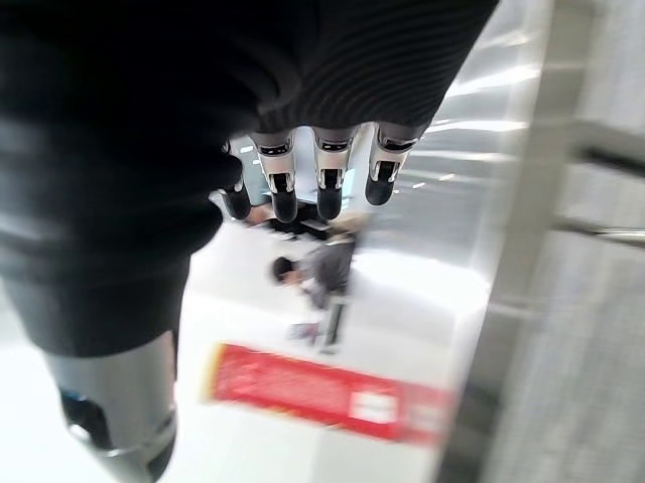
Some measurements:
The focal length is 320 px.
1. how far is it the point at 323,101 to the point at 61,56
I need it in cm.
They're about 5.8 cm apart.
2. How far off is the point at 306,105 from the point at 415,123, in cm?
Roughly 3.8 cm in a straight line.
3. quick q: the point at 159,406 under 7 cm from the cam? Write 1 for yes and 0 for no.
0
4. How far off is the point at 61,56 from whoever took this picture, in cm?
Maybe 4.0 cm.
